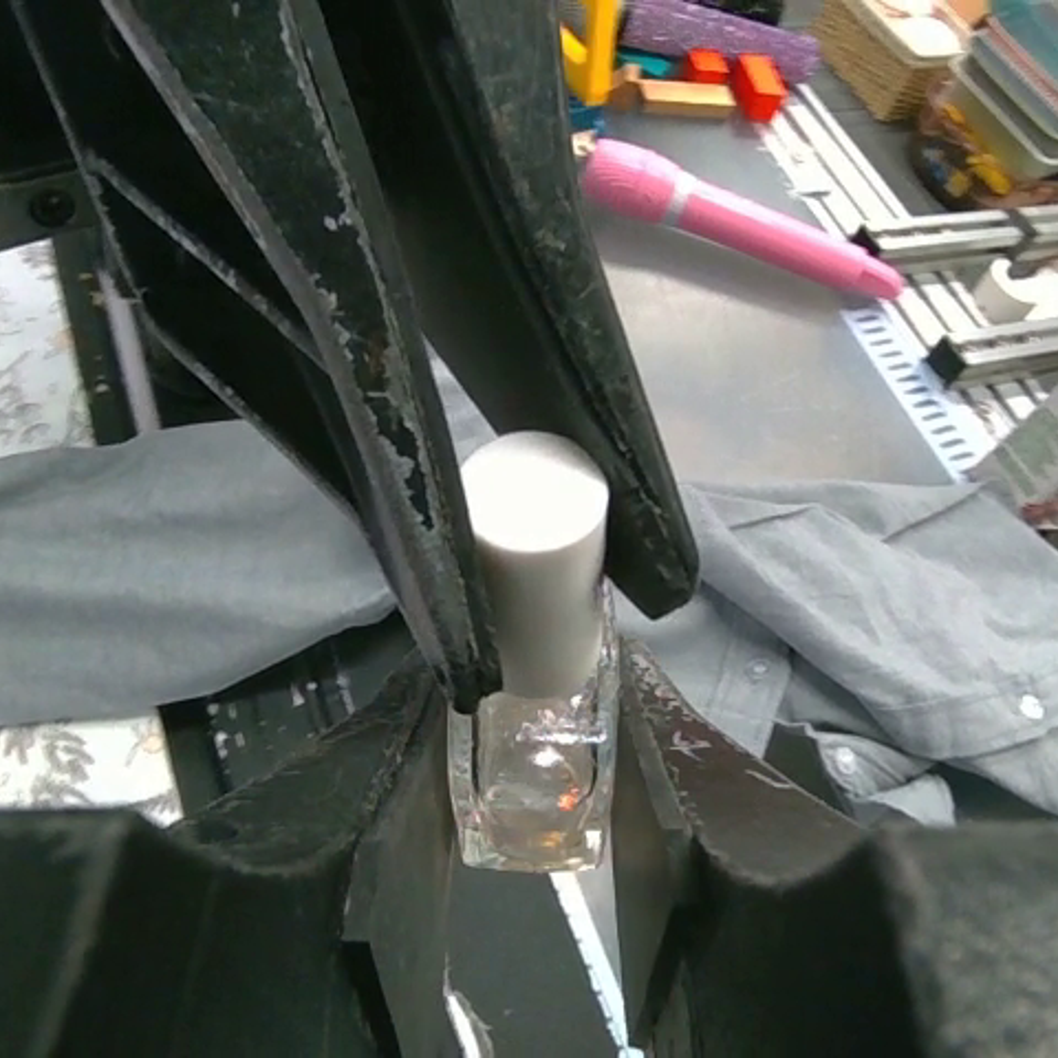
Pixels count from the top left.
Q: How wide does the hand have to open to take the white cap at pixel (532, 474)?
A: about 1.2 centimeters
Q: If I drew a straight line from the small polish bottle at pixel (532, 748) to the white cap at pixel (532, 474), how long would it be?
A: about 3.7 centimeters
